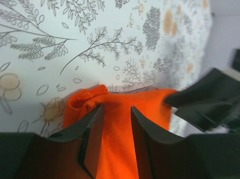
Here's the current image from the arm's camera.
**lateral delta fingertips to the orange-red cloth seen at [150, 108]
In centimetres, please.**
right by 4.8 centimetres

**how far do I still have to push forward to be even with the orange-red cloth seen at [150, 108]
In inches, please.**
1.3 inches

